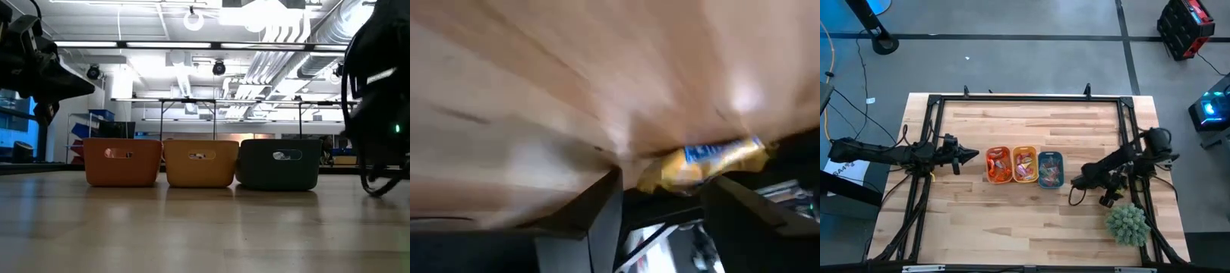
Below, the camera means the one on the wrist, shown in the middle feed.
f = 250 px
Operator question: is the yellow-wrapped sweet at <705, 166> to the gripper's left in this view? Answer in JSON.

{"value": false}

